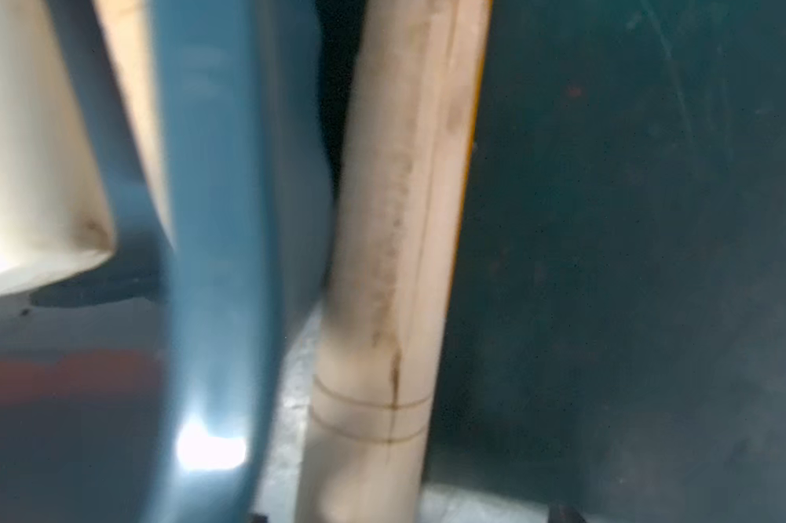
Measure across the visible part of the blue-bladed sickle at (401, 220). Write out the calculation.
Physical span ≈ 2.2 cm
Edge pixels: (337, 213), (460, 228)
Apparent span = √((460 − 337)² + (228 − 213)²) = 124 px
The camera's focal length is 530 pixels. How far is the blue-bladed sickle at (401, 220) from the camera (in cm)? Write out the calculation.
Distance = focal length × physical span / apparent span = 530 × 2.2 / 124 = 9.4 cm
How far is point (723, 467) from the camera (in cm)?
11.1
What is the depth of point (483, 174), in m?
0.11
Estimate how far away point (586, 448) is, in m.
0.12
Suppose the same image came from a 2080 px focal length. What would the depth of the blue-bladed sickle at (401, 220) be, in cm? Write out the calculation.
Distance = focal length × physical span / apparent span = 2080 × 2.2 / 124 = 36.9 cm
